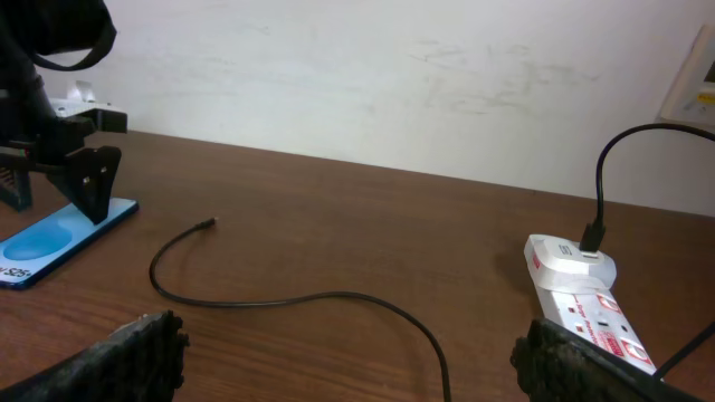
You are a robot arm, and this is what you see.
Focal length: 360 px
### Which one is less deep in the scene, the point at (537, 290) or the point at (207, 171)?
The point at (537, 290) is in front.

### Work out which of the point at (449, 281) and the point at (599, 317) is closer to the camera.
Closer: the point at (599, 317)

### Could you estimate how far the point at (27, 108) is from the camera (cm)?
The camera is 30.8cm from the point at (27, 108).

